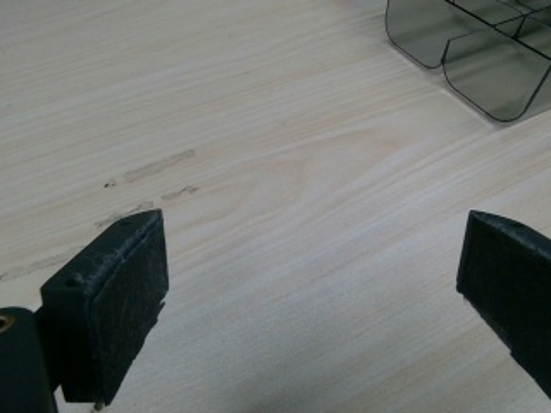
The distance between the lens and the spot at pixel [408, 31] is 25.0 centimeters.
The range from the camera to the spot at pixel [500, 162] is 19.5 centimeters.
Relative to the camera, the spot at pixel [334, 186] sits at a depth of 19.3 centimeters.
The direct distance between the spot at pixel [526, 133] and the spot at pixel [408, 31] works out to 10.2 centimeters.
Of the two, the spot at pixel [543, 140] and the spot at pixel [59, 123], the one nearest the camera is the spot at pixel [543, 140].
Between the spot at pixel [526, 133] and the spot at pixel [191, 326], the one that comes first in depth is the spot at pixel [191, 326].
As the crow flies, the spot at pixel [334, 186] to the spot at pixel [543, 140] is 12.1 centimeters.
